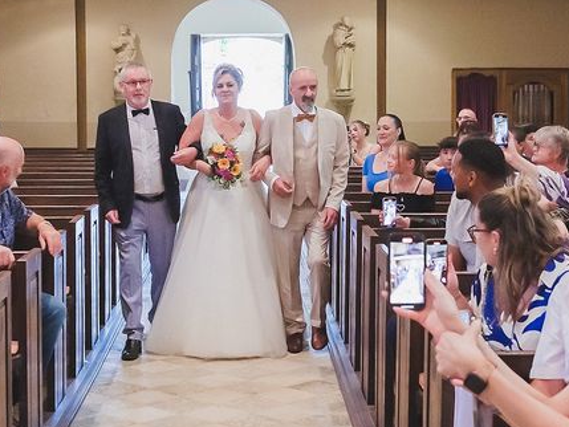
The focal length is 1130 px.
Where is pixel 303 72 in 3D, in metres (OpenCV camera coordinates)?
(0.11, -0.87, 6.94)

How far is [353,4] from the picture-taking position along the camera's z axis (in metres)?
16.5

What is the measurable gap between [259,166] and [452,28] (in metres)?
10.4

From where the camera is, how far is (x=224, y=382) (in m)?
6.35

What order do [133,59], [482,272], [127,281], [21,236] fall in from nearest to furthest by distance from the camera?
1. [482,272]
2. [21,236]
3. [127,281]
4. [133,59]

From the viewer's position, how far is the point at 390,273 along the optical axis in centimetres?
289

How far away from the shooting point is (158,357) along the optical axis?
6917 mm

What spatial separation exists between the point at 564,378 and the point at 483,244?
2.10ft

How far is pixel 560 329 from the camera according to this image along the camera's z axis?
2.94 m

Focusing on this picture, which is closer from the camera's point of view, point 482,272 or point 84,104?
point 482,272

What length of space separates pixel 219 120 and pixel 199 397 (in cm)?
187

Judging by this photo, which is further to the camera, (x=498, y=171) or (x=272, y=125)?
(x=272, y=125)

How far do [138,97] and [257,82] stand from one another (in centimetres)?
1317

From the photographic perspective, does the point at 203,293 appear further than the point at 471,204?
Yes

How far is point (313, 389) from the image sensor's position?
624 centimetres

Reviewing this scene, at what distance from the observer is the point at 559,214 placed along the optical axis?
4963 mm

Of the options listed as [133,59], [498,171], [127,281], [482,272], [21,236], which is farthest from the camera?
[133,59]

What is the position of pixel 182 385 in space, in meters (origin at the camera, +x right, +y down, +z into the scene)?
(-0.57, 0.96, 6.28)

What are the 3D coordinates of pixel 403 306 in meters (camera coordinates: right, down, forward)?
(0.30, 0.23, 2.85)

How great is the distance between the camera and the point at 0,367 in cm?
439

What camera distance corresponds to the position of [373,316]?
5.69 metres

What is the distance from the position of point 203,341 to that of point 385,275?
221 centimetres

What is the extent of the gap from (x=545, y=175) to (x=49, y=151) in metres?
11.1
